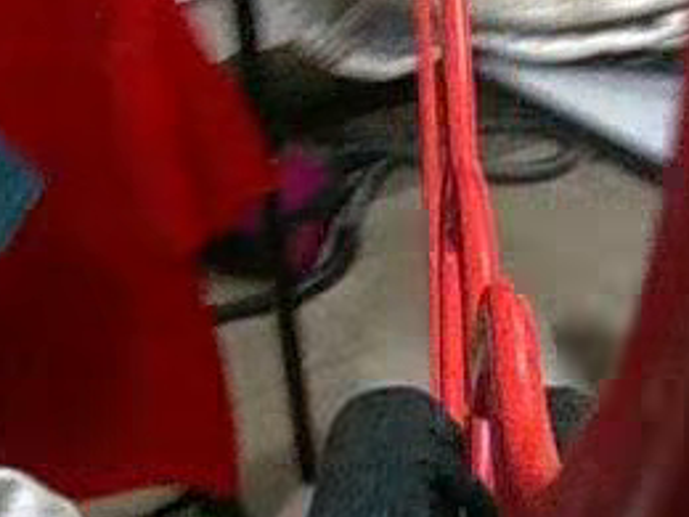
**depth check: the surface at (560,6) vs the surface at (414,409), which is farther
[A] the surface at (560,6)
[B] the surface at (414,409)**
A

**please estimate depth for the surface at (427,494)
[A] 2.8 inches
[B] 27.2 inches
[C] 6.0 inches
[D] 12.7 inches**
A

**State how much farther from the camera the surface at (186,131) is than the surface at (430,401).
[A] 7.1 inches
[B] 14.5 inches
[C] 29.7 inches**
C

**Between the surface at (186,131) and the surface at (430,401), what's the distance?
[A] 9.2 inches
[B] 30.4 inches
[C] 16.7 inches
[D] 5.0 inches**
B

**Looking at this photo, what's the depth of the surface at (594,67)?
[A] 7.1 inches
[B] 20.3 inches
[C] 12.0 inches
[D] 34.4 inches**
B

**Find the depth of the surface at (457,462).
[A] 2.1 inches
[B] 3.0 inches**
B

